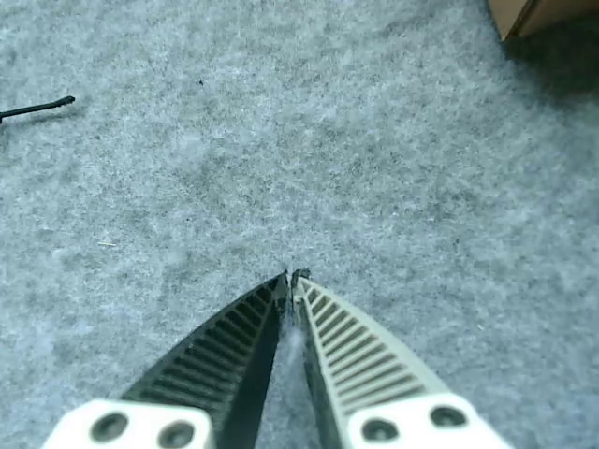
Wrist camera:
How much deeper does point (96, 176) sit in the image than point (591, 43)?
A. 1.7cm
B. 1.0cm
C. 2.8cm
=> C.
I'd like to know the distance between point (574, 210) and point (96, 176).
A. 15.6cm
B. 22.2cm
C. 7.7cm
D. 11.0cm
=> A.
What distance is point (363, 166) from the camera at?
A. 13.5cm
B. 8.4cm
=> A.
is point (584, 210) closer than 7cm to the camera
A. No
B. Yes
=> A.
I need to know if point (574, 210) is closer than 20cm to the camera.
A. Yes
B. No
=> A.
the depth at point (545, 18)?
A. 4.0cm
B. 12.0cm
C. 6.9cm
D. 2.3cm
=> B.
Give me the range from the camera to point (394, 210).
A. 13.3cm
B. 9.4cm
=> A.
